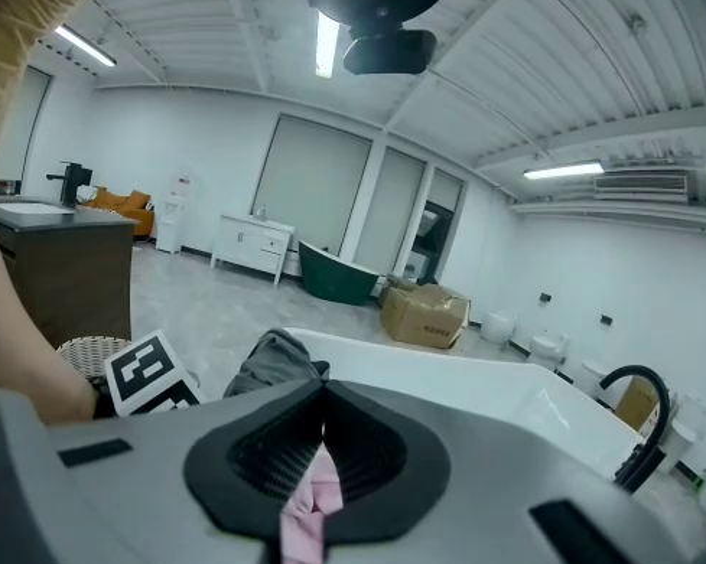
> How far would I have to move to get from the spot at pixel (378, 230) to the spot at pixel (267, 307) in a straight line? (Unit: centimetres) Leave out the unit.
228
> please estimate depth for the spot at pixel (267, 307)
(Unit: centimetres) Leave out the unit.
207
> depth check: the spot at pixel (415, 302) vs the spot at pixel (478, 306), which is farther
spot at pixel (478, 306)
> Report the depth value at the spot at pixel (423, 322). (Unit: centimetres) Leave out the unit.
233
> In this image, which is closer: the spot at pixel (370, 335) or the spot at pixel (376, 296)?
spot at pixel (370, 335)
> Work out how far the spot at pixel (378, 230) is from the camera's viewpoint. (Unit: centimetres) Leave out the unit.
357
